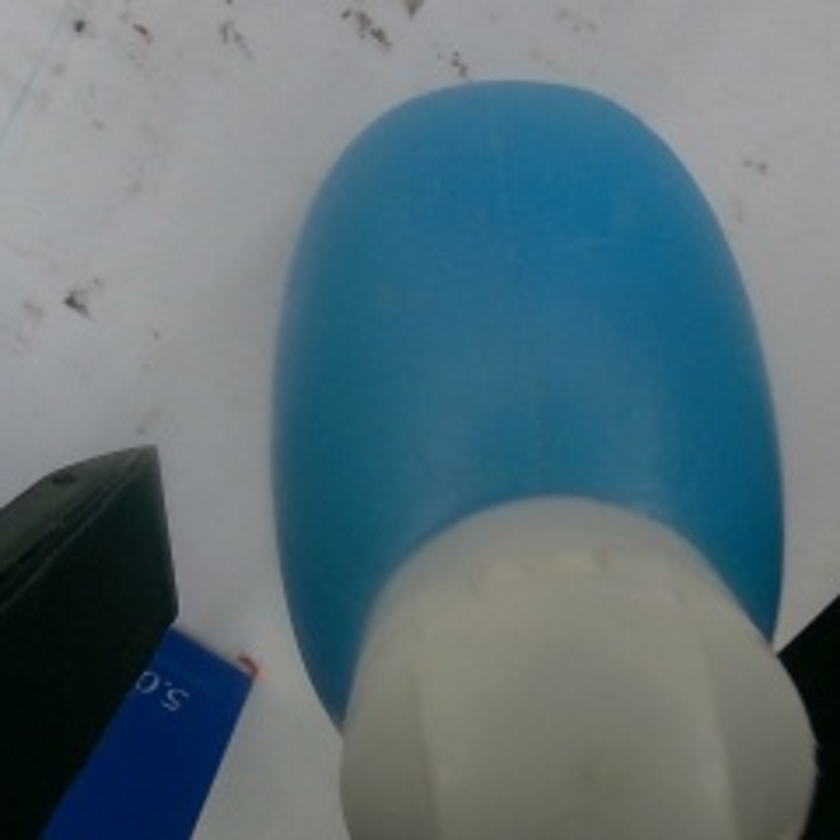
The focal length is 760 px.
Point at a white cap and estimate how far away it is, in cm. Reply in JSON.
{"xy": [579, 708], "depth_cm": 4.6}
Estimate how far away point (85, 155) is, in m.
0.21
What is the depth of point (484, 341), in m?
0.07
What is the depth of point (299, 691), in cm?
27.1
